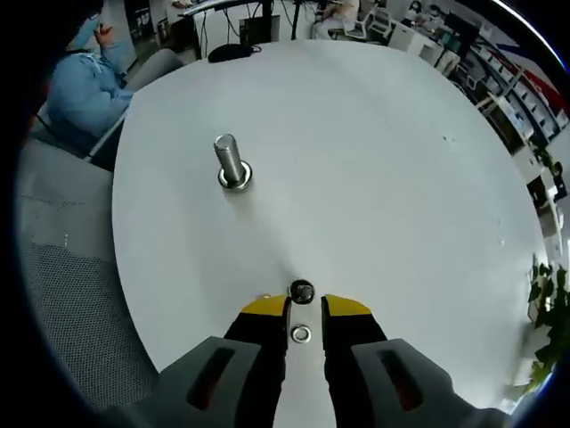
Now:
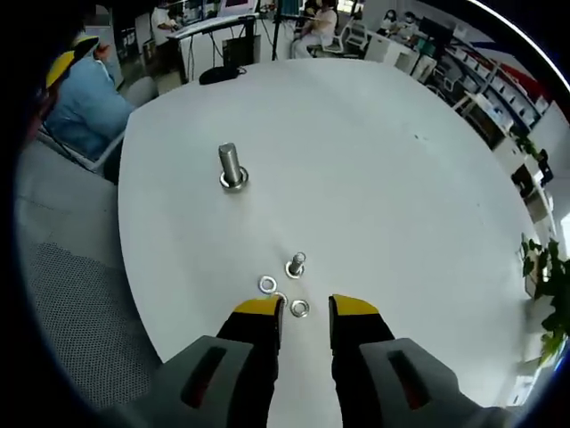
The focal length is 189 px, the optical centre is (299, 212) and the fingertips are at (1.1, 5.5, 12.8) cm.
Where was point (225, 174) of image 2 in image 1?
[225, 171]
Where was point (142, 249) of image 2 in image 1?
[136, 249]
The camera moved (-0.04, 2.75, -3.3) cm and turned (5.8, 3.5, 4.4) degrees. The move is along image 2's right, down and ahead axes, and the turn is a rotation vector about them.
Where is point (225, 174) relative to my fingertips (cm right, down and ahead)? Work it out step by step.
Same point in image 1: (225, 171)
Lens distortion: small
Without the rotation = (225, 171) rotated by (-5.8, -3.5, -4.4) degrees = (210, 196)
Disparity in y = 196 − 174 = 22 px
Pixels from centre = 196 − 212 = -16 px
Depth = (focal length × move down − pixels from centre × move ahead) ÷ disparity = (189 × 2.75 − (-16) × (-3.3)) ÷ 22 = (519.75 − 52.8) ÷ 22 = 466.95 ÷ 22 = 21.2 cm
Right of the camera ≈ -8.9 cm
Down from the camera ≈ -4.7 cm
Offset = (right, down, depth) − fingertips = (-8.9, -4.7, 21.2) − (1.1, 5.5, 12.8) = (-10.0, -10.2, 8.4) cm
Would the fingertips close on that exact spot? no
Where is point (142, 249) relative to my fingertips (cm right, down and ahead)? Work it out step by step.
Same point in image 1: (136, 249)
Lens distortion: too large to triangulate
Depth ≈ 17.8 cm
Right of the camera ≈ -20.3 cm
Down from the camera ≈ 4.7 cm
Offset = (right, down, depth) − fingertips = (-20.3, 4.7, 17.8) − (1.1, 5.5, 12.8) = (-21.4, -0.8, 5.0) cm
Would the fingertips close on that exact spot? no
